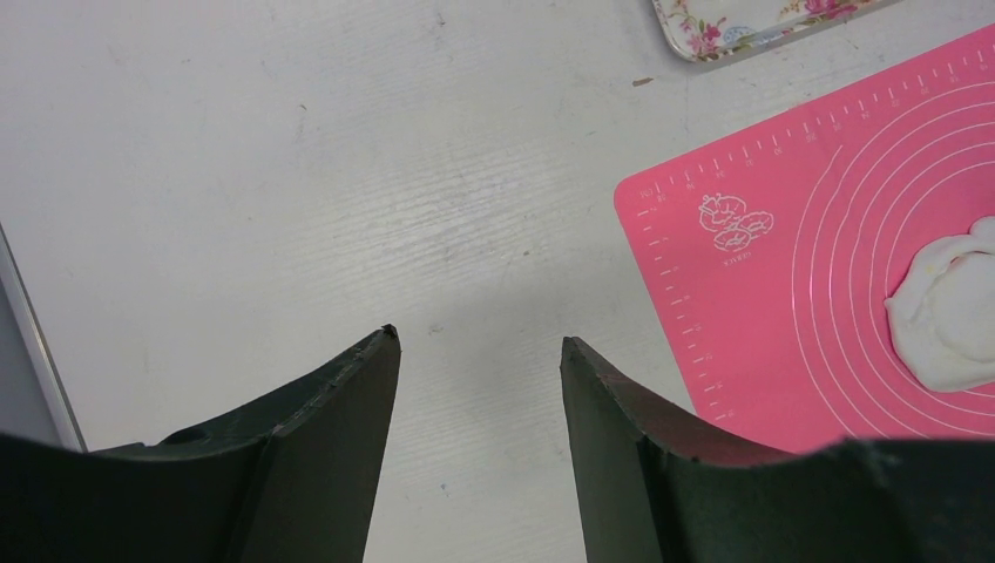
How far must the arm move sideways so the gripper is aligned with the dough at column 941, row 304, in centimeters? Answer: 27.6 centimeters to the right to line up with the dough at column 941, row 304.
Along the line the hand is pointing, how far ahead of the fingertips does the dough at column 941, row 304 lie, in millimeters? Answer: 107 millimeters.
